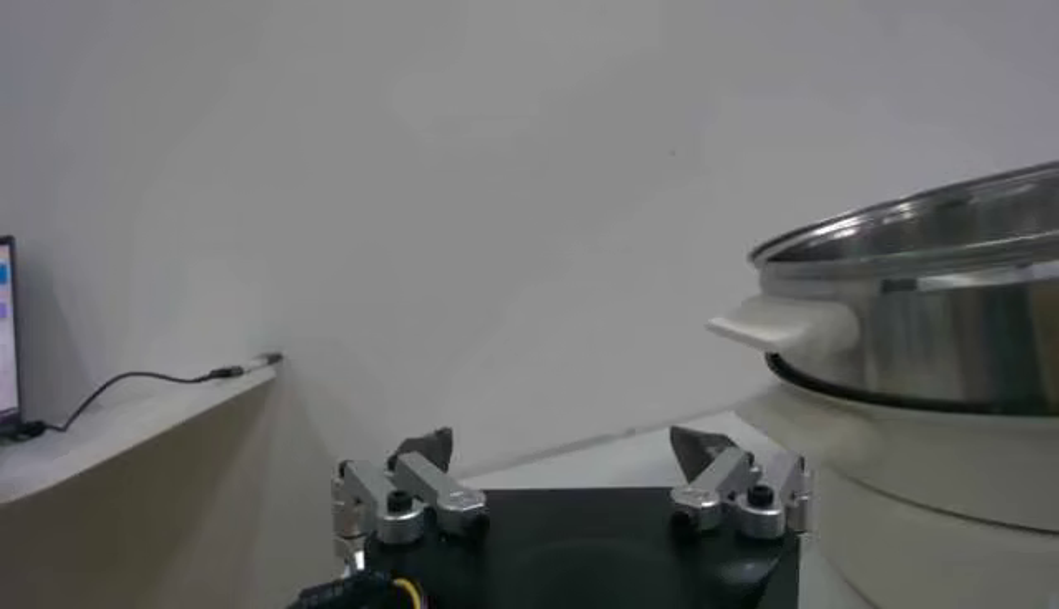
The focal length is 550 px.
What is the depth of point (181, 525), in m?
0.738
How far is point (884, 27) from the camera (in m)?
0.604
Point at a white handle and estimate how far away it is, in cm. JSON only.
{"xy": [781, 326], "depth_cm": 27.8}
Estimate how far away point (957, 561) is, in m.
0.255
